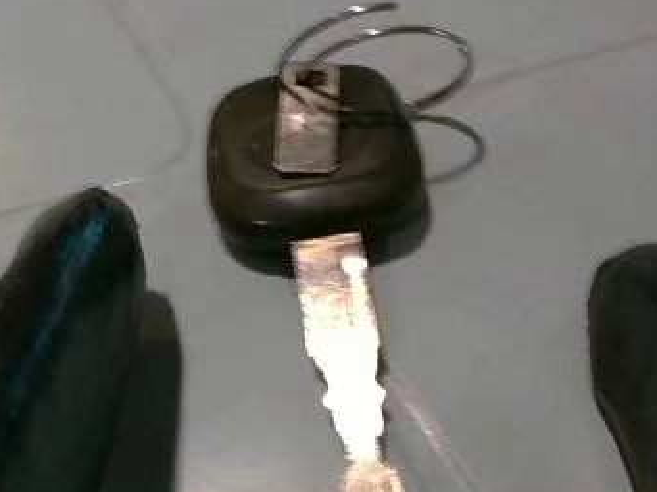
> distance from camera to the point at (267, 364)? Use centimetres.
Approximately 10.5 cm.
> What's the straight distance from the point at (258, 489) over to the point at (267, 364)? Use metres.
Approximately 0.017 m.
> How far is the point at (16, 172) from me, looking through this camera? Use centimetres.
Approximately 12.8 cm.
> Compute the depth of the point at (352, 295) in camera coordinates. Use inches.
Approximately 4.2 in.
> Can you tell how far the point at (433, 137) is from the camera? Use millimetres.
Approximately 131 mm.
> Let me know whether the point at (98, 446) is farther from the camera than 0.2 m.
No.
